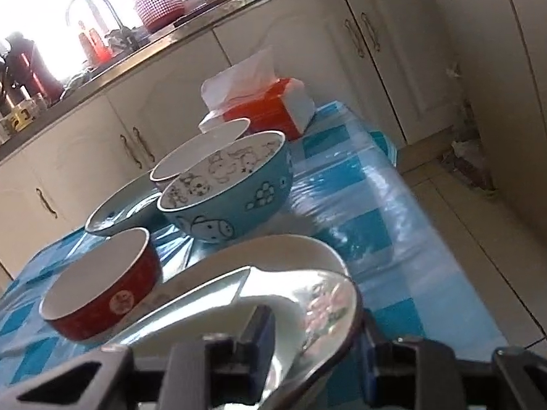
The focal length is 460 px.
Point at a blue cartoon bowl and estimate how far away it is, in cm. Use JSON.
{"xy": [233, 191], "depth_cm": 31.1}
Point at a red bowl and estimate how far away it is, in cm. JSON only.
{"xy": [92, 305], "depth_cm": 27.3}
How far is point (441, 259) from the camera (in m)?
0.234
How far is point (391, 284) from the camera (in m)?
0.236
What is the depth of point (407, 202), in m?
0.300
